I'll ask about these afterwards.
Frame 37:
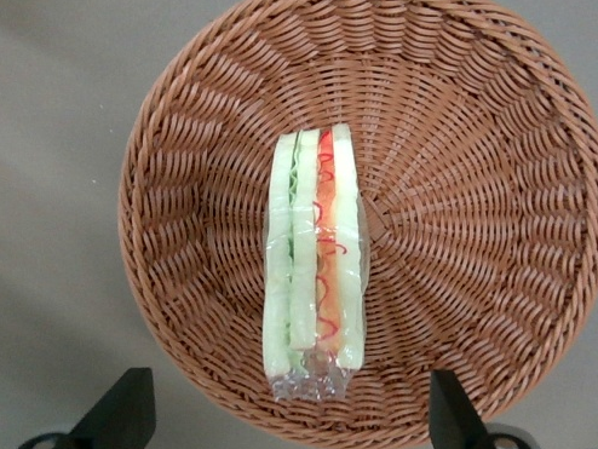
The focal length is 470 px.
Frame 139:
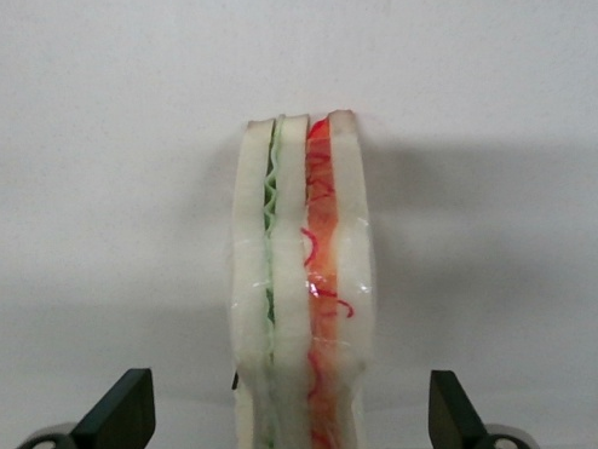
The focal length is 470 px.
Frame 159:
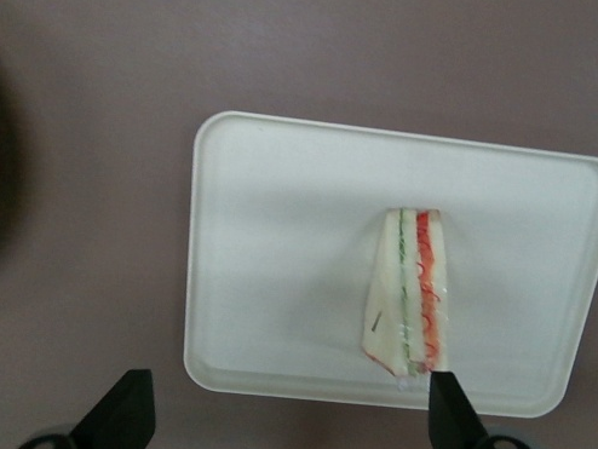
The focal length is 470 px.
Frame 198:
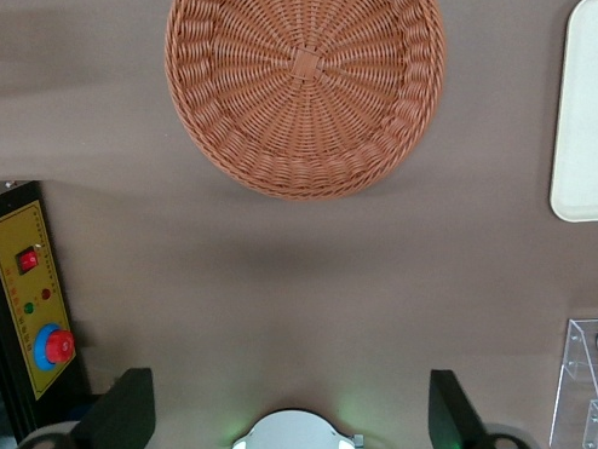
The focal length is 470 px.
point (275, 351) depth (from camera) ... 0.67 m
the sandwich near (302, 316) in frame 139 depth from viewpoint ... 0.15 m
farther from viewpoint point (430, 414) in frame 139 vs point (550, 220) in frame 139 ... Point (550, 220) in frame 139
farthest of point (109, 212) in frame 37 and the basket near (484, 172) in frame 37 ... Point (109, 212) in frame 37
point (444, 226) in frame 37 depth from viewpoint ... 0.31 m
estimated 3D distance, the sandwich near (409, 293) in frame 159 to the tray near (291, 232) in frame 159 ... 0.12 m
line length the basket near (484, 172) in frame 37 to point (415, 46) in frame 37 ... 0.09 m
